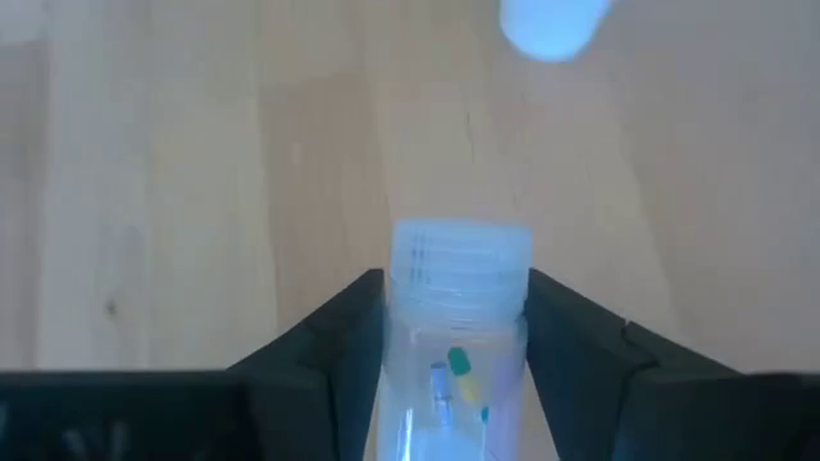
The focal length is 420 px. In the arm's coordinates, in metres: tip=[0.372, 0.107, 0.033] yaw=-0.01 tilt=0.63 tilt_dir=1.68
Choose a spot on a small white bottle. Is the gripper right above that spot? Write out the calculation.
Small white bottle: pixel (451, 397)
Where the gripper would land: (449, 302)
Error right in the image ≈ 0.000 m
Error up in the image ≈ -0.023 m
Image right, in the arm's axes = (cos(yaw), sin(yaw)) = (cos(-0.01), sin(-0.01)) = (1.000, -0.010)
Image up, in the arm's axes = (-sin(yaw), cos(yaw)) = (0.010, 1.000)
Move = error right × image right + error up × image up = 0.000 × (1.000, -0.010) + (-0.023) × (0.010, 1.000) = (0.000, -0.023) m
Goal = tip + move = (0.372, 0.107) + (0.000, -0.023) = (0.372, 0.084) m
Distance to move = √(0.000² + (-0.023)²) = 0.023 m
Lined up (within 0.02 m)? 0.023 ≥ 0.02, so no
